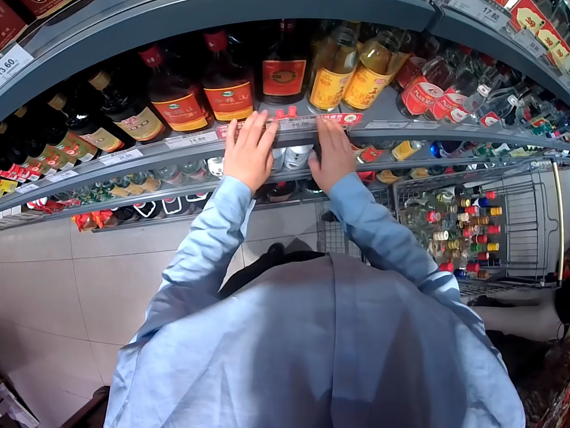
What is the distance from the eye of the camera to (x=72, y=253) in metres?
1.170

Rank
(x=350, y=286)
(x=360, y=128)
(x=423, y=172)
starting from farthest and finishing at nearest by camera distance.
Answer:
1. (x=423, y=172)
2. (x=360, y=128)
3. (x=350, y=286)

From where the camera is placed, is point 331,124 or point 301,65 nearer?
point 301,65

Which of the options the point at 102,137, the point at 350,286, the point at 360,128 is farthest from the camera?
the point at 360,128

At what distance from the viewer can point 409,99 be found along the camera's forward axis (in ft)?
1.474

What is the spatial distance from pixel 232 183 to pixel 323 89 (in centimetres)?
23.4

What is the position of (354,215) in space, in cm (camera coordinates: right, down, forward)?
(11.5, 0.2, 39.7)

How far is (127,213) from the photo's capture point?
3.217 feet

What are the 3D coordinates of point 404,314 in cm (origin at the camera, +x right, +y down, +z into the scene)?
(11.8, 9.5, 20.7)

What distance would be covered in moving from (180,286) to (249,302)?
171mm

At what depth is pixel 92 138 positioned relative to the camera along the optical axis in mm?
341

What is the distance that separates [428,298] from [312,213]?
1089 mm

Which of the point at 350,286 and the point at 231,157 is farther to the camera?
the point at 231,157

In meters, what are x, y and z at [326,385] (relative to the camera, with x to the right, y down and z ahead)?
(0.039, 0.140, 0.168)

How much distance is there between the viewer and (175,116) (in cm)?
37.9

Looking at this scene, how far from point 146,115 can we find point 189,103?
0.081 metres

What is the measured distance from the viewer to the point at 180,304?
0.286 meters

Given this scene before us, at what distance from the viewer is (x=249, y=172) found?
1.368 feet

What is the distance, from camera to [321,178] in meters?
0.428

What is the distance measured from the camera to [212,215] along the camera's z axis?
1.313 feet

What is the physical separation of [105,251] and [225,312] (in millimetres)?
1443

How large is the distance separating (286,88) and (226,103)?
0.123 metres

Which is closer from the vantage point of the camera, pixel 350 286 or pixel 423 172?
pixel 350 286
